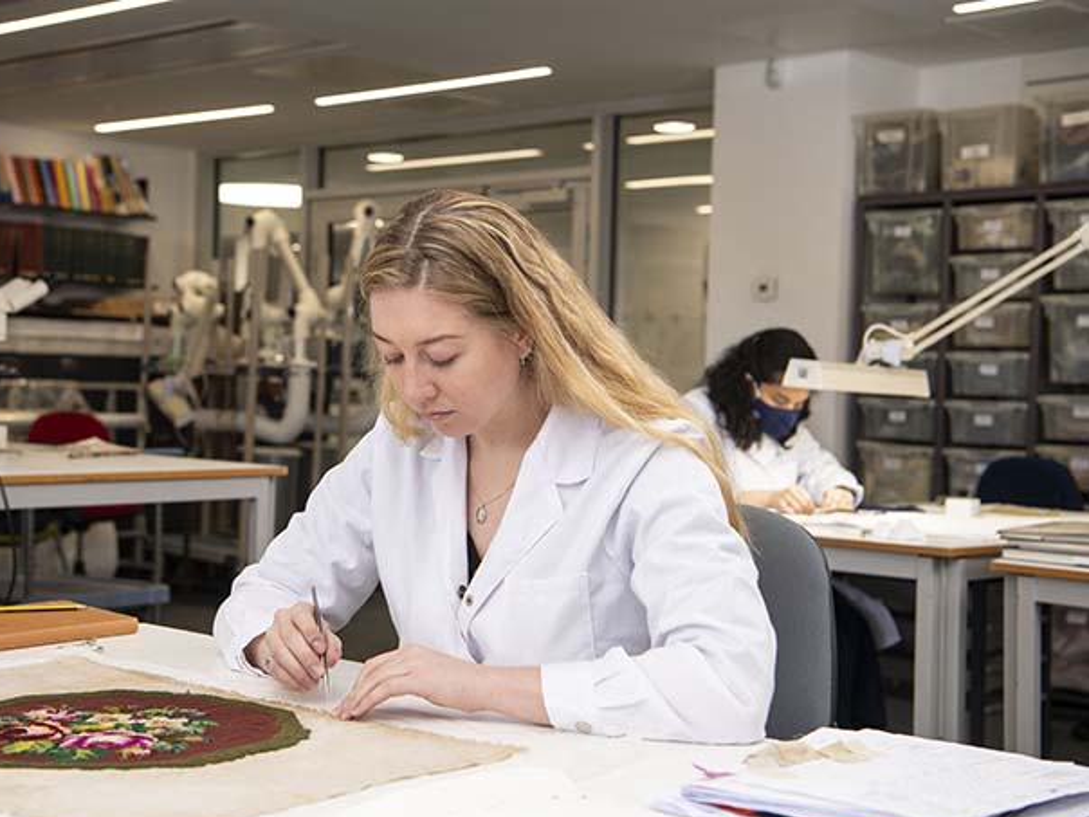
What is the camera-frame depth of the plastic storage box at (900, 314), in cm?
619.1
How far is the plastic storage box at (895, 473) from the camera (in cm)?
616.4
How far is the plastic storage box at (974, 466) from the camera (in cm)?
596.9
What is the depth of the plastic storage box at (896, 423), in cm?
618.8
